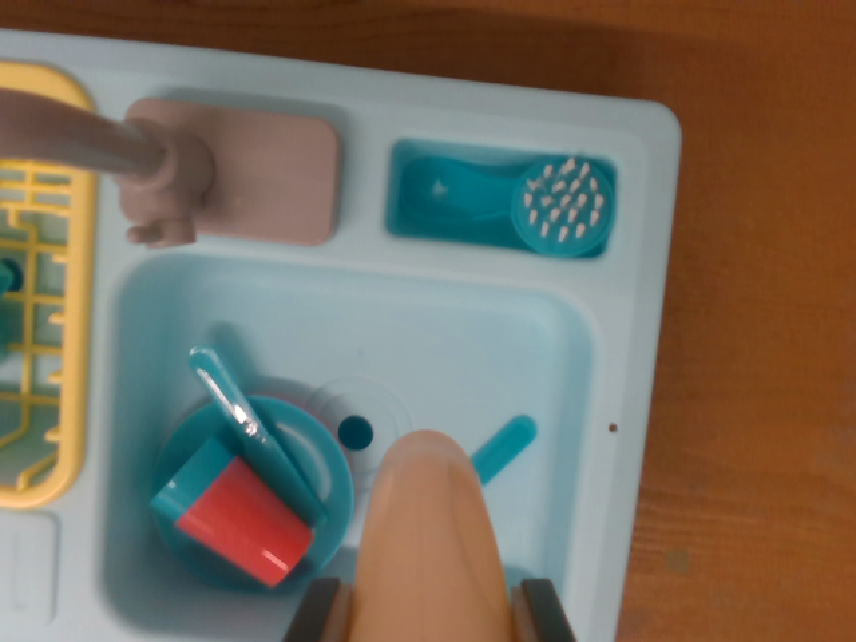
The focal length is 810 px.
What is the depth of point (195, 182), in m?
0.299
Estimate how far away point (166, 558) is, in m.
0.400
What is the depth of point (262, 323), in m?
0.402
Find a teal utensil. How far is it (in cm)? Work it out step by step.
Position in the image: (559, 203)
Endpoints: (405, 207), (613, 207)
Apparent size = 613 - 405 = 208 px
True size ≈ 9.2 cm
Distance = focal length × true size / apparent size = 810 × 9.2 / 208 = 35.8 cm
